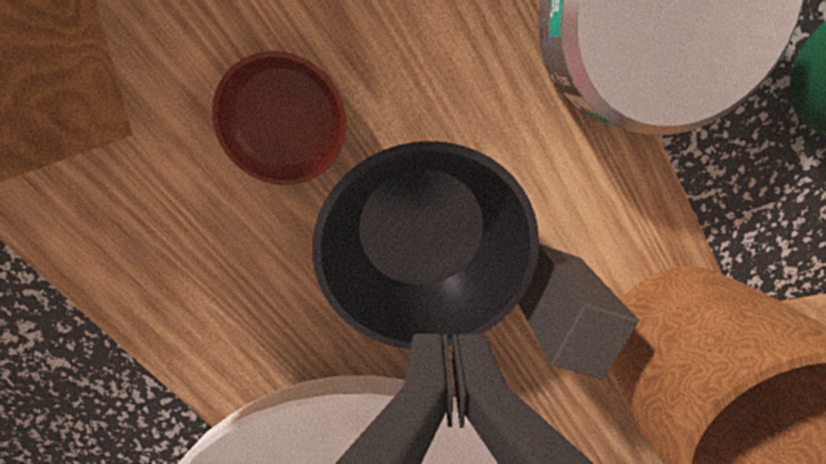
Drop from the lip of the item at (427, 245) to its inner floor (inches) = 1.1
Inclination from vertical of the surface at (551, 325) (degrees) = 0
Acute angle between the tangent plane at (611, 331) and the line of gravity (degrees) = 90
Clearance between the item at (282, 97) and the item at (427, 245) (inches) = 0.5
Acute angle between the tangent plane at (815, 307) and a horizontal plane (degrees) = 90
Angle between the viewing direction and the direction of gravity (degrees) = 22
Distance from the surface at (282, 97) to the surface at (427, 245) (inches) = 3.5
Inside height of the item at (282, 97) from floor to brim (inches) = 0.4
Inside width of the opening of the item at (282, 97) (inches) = 1.9
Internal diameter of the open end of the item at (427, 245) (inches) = 3.3
